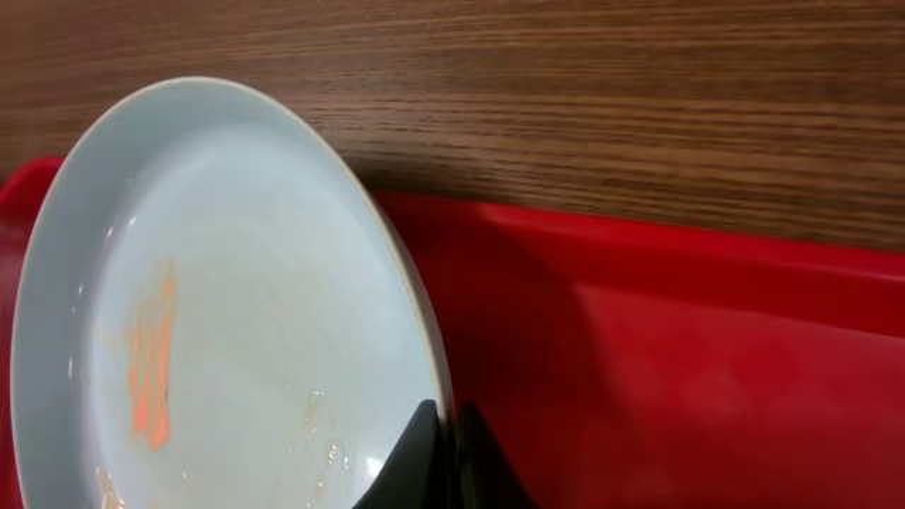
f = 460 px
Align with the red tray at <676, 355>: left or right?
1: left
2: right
2
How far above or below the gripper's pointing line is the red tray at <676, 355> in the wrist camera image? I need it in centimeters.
Up 0.5 cm.
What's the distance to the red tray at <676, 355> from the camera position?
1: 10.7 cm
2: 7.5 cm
1
